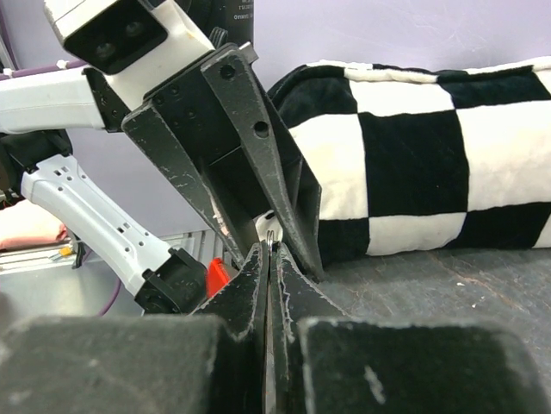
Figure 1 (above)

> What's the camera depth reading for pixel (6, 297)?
About 68.1 centimeters.
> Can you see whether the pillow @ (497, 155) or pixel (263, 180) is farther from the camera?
The pillow @ (497, 155).
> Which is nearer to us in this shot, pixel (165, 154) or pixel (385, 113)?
Pixel (165, 154).
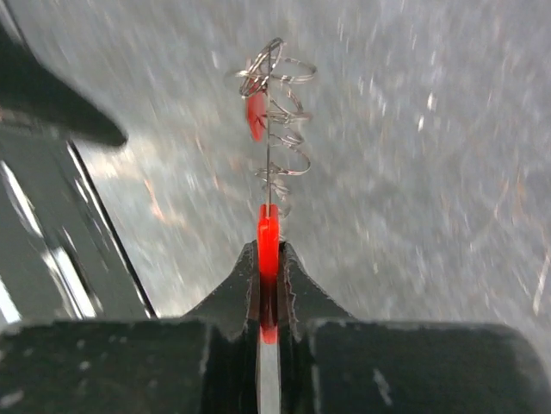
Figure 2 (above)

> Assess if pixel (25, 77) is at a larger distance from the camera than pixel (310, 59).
No.
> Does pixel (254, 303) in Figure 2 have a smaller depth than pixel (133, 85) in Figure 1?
Yes.
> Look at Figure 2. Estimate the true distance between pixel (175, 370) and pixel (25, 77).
About 11.5 centimeters.
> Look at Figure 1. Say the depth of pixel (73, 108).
About 34.7 centimeters.
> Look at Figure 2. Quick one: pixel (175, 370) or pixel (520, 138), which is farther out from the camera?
Pixel (520, 138).
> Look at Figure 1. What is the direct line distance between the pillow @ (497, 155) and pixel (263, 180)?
About 48.9 centimeters.
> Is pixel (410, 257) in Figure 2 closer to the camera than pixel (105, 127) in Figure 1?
No.
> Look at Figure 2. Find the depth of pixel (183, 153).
About 37.3 centimeters.
